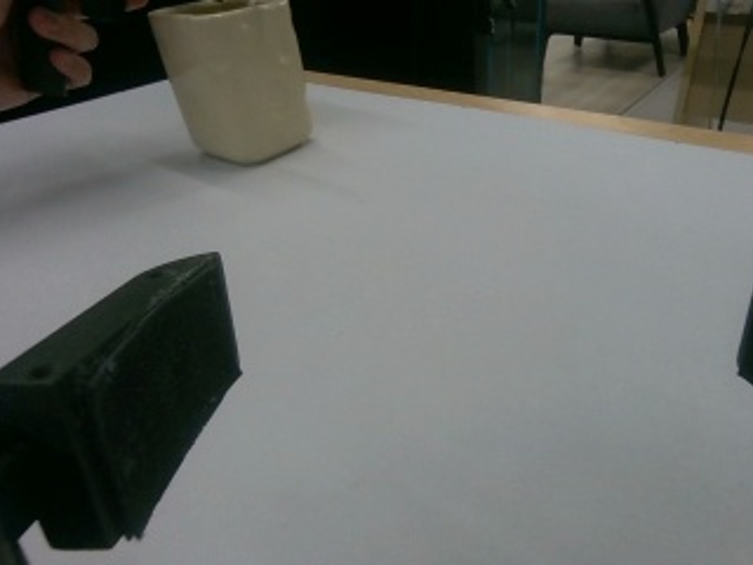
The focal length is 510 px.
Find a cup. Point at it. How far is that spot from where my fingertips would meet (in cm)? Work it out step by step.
Where the fingertips would meet: at (491, 312), depth ≈ 11.2 cm
Cup: at (229, 45), depth ≈ 35.1 cm
Forward = object depth − fingertip depth = 35.1 − 11.2 = 23.9 cm
Right of the fingertips ≈ -16.2 cm
Down from the fingertips ≈ -17.0 cm
Distance = √(forward² + right² + down²) = √(23.9² + (-16.2)² + (-17.0)²) = 33.5 cm
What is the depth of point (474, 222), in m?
0.32
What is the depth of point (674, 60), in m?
3.42
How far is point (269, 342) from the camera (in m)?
0.24
